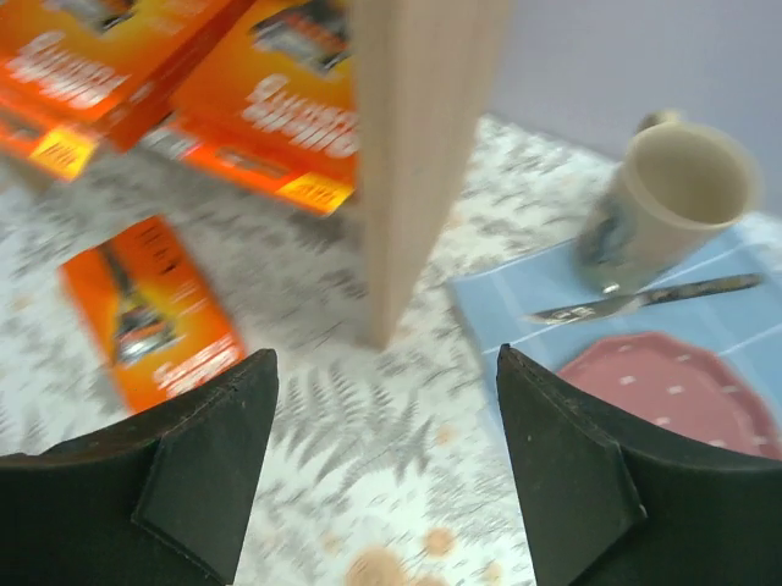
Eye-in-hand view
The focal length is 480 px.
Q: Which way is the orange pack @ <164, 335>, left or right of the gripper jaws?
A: left
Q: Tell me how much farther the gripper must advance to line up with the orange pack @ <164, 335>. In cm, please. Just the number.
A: 15.2
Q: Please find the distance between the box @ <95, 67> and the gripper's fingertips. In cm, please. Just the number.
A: 21.4
